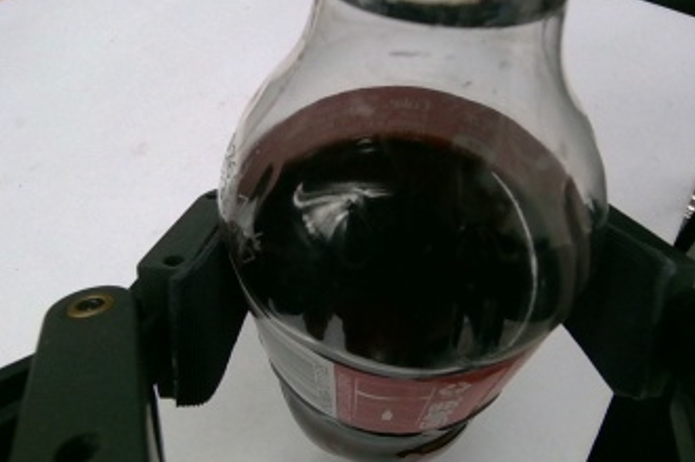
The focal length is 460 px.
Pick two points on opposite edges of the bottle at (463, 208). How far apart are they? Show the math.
Physical size ≈ 7.1 cm
Edges: (219, 204), (605, 211)
Size in the image = sqrt((605 - 219)^2 + (211 - 204)^2) = 386 px
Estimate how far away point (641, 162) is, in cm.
28.4
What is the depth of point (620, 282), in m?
0.084
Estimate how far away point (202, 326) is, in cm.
7.9
